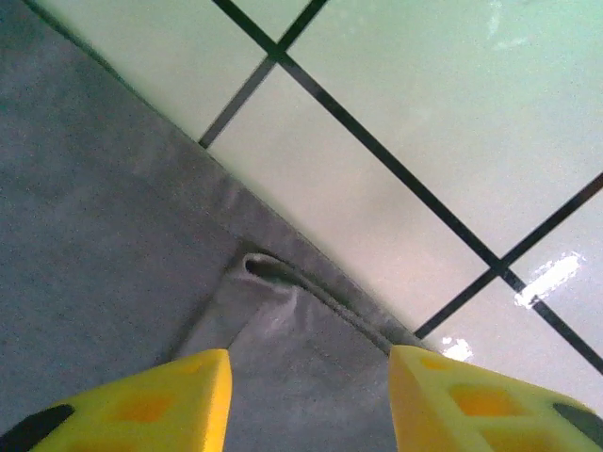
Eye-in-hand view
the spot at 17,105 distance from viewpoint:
12.8 centimetres
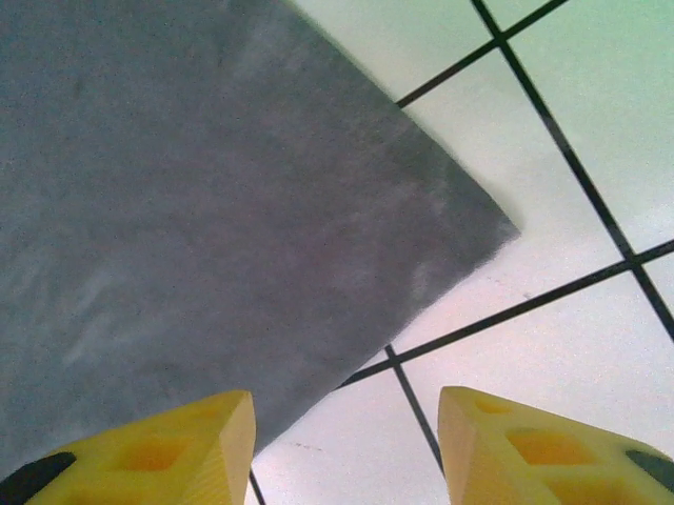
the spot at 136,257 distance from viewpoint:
24.5 centimetres
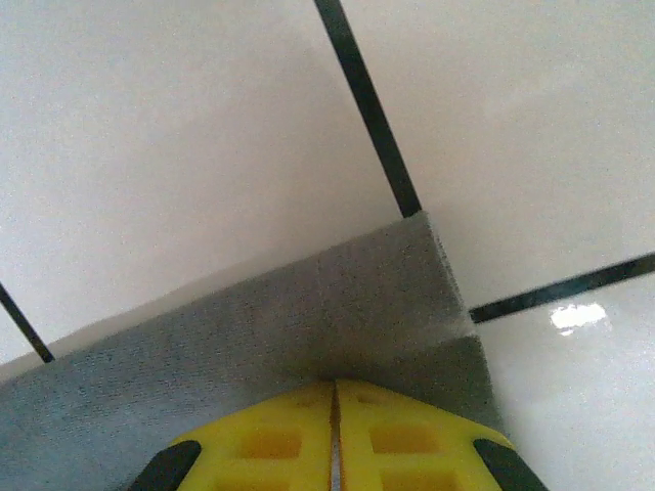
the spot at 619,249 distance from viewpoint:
7.3 centimetres
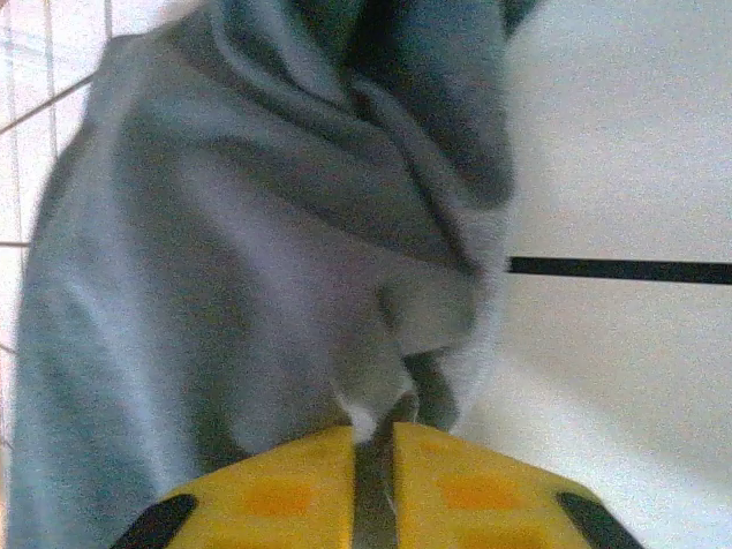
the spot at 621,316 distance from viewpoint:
9.4 centimetres
